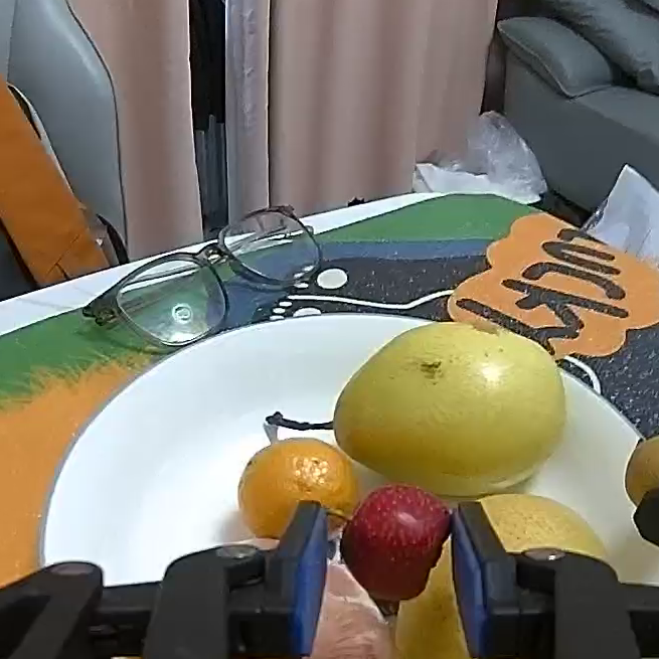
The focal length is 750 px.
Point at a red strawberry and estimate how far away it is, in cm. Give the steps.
Location: (396, 542)
Edges: (368, 592), (417, 488)
Size in pixels = √((417 - 368)² + (592 - 488)²) = 115 px
True size ≈ 2.4 cm
Depth = focal length × true size / size in pixels = 750 × 2.4 / 115 = 15.7 cm
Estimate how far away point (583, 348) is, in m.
0.369
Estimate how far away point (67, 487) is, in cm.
21.5
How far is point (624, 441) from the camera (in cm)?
25.7
